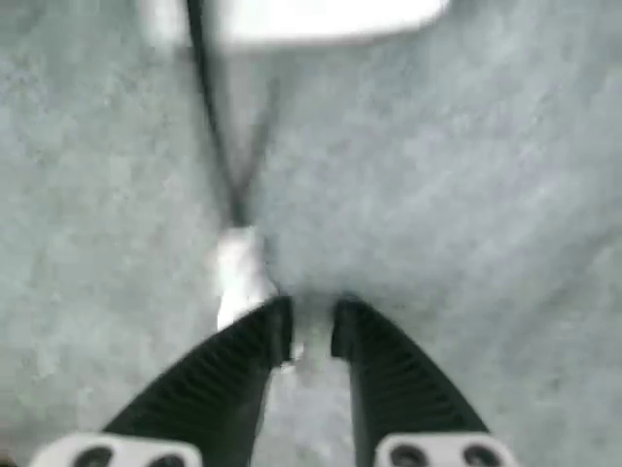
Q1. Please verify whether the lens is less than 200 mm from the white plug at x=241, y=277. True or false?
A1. True.

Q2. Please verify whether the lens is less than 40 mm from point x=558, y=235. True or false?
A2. False.

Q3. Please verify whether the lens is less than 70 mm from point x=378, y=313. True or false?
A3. False.

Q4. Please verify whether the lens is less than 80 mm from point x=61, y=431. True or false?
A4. False.

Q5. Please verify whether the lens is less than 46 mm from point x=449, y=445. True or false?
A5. False.

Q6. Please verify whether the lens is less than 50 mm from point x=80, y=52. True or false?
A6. False.

